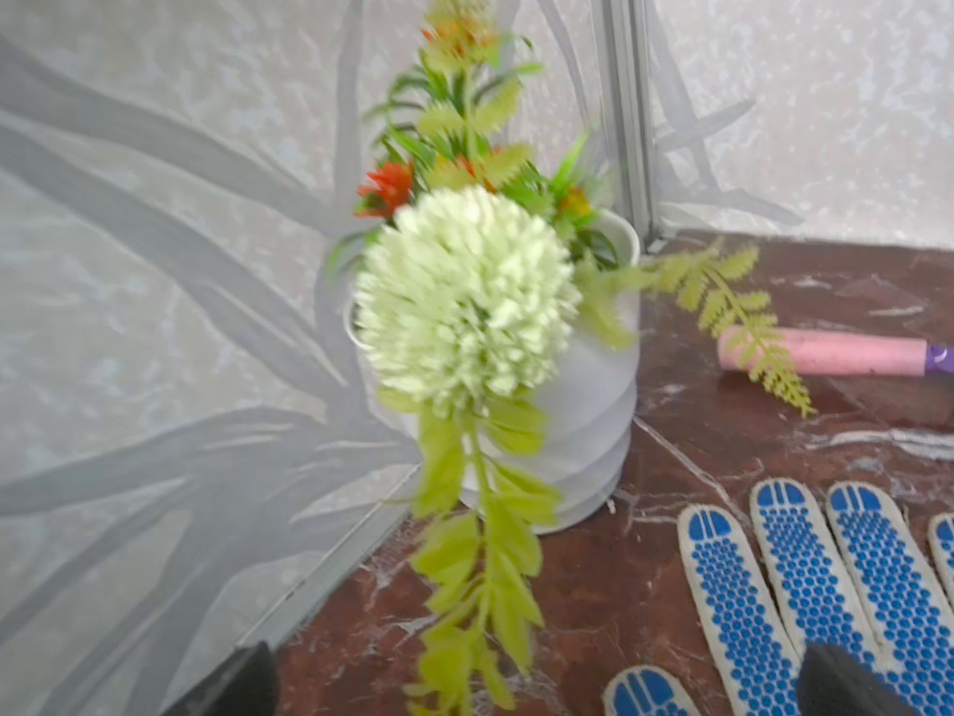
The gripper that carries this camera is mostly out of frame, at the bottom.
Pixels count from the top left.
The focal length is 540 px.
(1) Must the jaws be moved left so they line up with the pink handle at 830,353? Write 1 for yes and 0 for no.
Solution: 0
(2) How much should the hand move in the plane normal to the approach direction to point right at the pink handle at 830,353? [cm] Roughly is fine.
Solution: right: 16 cm; down: 3 cm
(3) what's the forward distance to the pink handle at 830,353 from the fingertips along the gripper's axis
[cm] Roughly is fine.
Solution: ~20 cm
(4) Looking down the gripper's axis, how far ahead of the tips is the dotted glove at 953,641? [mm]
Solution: ~65 mm
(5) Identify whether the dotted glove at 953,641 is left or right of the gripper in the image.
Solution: right
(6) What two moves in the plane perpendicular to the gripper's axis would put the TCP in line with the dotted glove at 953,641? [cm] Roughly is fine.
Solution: right: 15 cm; down: 7 cm
